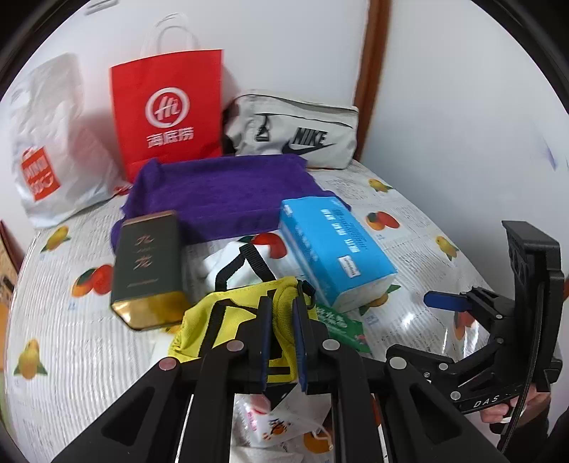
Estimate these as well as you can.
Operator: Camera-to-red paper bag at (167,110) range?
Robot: Roughly 32 centimeters.
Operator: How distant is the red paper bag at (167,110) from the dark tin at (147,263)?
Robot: Roughly 33 centimeters.
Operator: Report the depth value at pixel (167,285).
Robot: Roughly 17 centimeters.
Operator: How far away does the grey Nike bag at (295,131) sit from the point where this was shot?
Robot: Roughly 44 centimeters.
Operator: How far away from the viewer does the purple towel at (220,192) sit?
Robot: Roughly 39 centimeters.
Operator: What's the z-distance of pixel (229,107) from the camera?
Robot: Roughly 43 centimeters.
